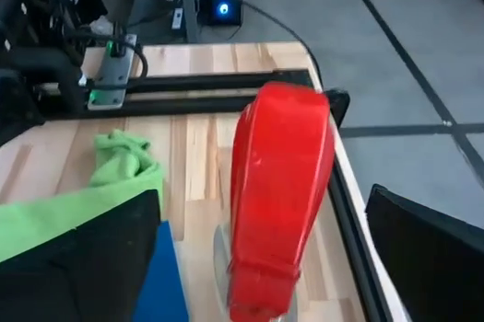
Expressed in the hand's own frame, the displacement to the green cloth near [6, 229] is 11 inches left, 6 inches down and 8 inches forward.
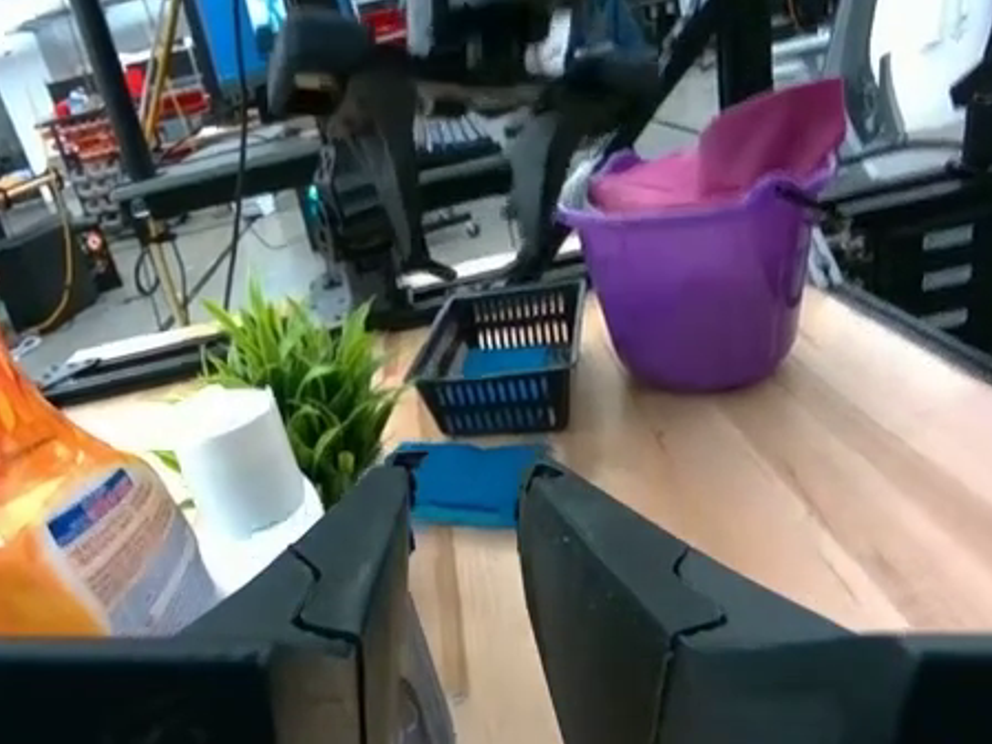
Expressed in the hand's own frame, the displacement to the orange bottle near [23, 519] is 4 inches left, 2 inches down and 2 inches forward.
